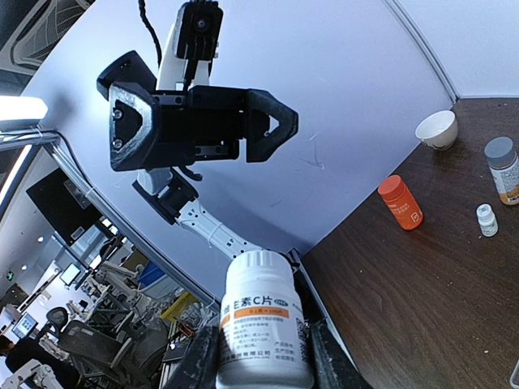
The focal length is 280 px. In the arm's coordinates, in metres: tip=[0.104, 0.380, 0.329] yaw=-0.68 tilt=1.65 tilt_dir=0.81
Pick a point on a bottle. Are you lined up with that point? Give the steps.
Bottle: at (263, 323)
Going straight down, the gripper lands at: (267, 339)
Gap right in the picture: about 0.009 m
Gap up in the picture: about -0.007 m (measured in the arm's xy plane; from this camera angle, the point appears above the landing spot)
Picture right, in the arm's axes = (cos(yaw), sin(yaw)) = (cos(-0.68), sin(-0.68)) = (0.778, -0.629)
Picture up, in the arm's axes = (-sin(yaw), cos(yaw)) = (0.629, 0.778)
Move = gap right * picture right + gap up * picture up = 0.009 * (0.778, -0.629) + (-0.007) * (0.629, 0.778) = (0.003, -0.011) m
Goal = tip + move = (0.104, 0.380) + (0.003, -0.011) = (0.107, 0.369) m
Length of the move = sqrt(0.003^2 + (-0.011)^2) = 0.011 m
Lined up (within 0.02 m)? 0.011 < 0.02, so yes
